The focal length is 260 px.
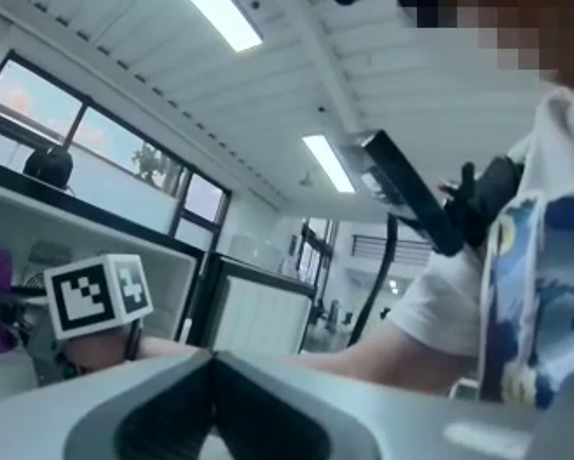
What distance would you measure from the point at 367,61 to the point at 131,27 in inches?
70.77

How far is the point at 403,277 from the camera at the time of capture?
4.10 m

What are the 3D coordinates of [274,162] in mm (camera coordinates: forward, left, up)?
(3531, 143, 908)

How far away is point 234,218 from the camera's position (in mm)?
3987

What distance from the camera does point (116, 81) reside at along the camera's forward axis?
1923 mm

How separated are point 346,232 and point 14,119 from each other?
467.6cm

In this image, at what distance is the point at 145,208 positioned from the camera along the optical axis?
2.82 m

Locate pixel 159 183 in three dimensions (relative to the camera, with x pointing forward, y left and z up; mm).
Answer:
(2959, 1555, 588)

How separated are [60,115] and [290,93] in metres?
2.20

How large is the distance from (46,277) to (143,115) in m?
2.89

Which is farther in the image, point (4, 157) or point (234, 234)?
point (234, 234)

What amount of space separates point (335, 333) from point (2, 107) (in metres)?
5.17

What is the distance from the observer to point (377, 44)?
1.55 metres

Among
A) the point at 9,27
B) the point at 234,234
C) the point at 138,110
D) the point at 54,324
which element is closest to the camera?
the point at 54,324

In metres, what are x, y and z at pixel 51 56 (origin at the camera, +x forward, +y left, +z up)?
(1.446, 1.981, 1.612)

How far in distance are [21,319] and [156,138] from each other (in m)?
3.15

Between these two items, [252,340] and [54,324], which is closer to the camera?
[54,324]

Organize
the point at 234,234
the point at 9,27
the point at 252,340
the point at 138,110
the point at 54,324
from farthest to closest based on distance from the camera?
the point at 234,234
the point at 138,110
the point at 9,27
the point at 252,340
the point at 54,324

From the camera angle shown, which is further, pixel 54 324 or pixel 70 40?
pixel 70 40

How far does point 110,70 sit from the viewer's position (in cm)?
184.7

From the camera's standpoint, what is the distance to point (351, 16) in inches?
54.21

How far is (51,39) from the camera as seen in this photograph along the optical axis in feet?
4.27

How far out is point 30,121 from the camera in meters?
1.51
